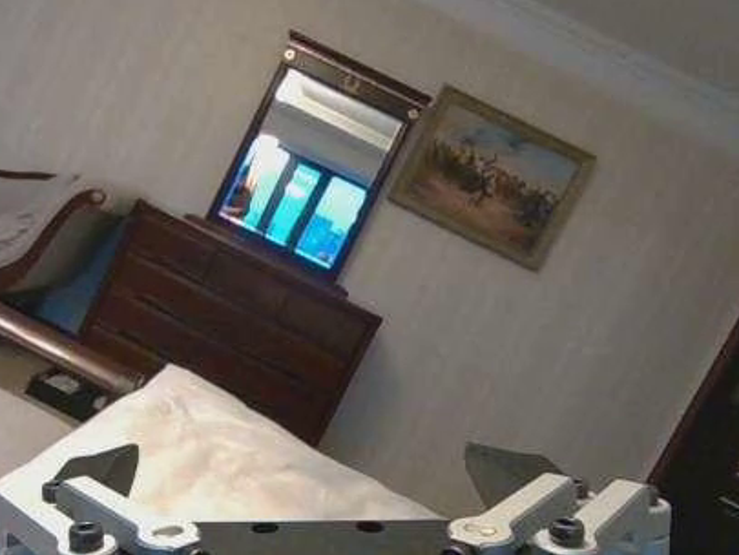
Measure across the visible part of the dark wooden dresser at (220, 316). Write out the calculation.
True size ≈ 109.9 cm
Endpoints: (110, 268), (350, 374)
Apparent size = √((350 − 110)² + (374 − 268)²) = 262 px
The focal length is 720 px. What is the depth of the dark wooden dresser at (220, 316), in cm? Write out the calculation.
Distance = focal length × true size ÷ apparent size = 720 × 109.9 ÷ 262 = 302.0 cm
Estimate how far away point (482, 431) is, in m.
3.44
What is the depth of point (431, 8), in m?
3.33
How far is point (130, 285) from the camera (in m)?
3.03
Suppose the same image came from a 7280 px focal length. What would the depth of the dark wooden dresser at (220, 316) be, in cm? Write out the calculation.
Distance = focal length × true size ÷ apparent size = 7280 × 109.9 ÷ 262 = 3053.7 cm
